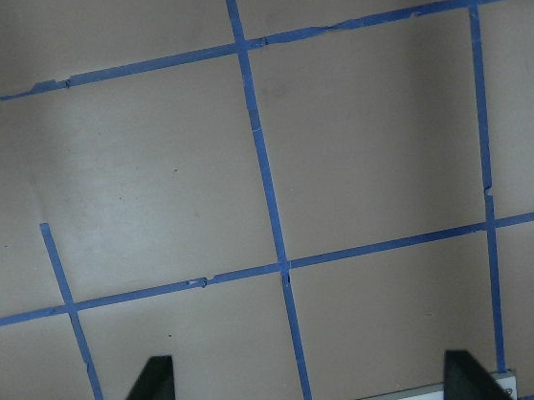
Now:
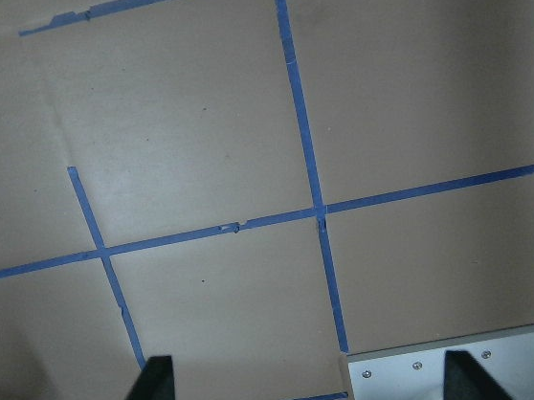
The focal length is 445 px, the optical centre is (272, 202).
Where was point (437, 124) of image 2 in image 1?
[390, 187]
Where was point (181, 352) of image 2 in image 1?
out of view
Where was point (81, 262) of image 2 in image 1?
[48, 318]
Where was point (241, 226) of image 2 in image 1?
[209, 281]
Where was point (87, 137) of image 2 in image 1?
[61, 195]
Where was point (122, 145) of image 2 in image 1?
[95, 203]
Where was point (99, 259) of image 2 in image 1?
[66, 315]
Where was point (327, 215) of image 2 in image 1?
[291, 270]
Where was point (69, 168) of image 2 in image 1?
[41, 225]
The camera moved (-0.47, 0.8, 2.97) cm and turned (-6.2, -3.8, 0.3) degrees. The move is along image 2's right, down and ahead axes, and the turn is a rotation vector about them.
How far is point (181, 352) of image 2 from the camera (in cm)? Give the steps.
Same point in image 1: out of view, so can't triangulate
Depth by eye ≈ 54.6 cm
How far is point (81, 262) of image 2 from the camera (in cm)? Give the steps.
Same point in image 1: (48, 318)
Lens distortion: small
Corrected for the turn = (48, 318) rotated by (6.2, 3.8, -0.3) degrees = (89, 266)
Disparity in x = 89 − 81 = 8 px, too small to triangulate
Depth by eye ≈ 50.8 cm
